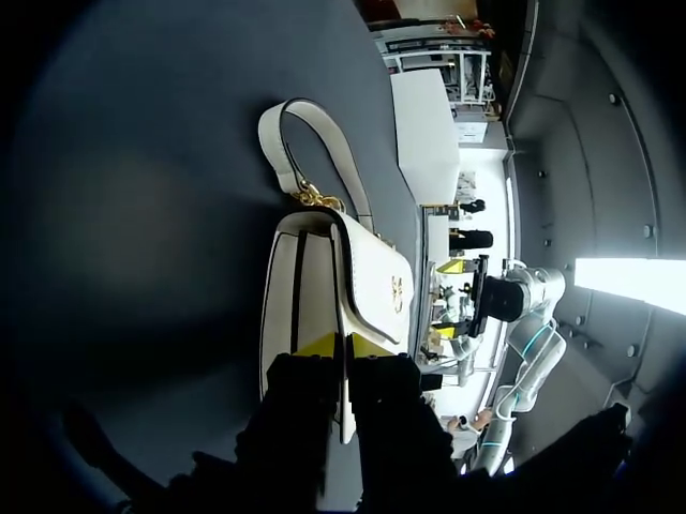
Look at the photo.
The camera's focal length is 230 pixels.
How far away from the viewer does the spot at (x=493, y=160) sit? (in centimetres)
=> Approximately 385.9 cm.
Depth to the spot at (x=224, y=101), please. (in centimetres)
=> Approximately 9.1 cm.
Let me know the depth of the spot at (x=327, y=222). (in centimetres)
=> Approximately 12.7 cm.
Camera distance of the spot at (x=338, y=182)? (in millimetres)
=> Approximately 221 mm.
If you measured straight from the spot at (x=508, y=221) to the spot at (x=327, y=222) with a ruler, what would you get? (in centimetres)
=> Approximately 510.2 cm.
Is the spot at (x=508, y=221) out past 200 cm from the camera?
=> Yes.
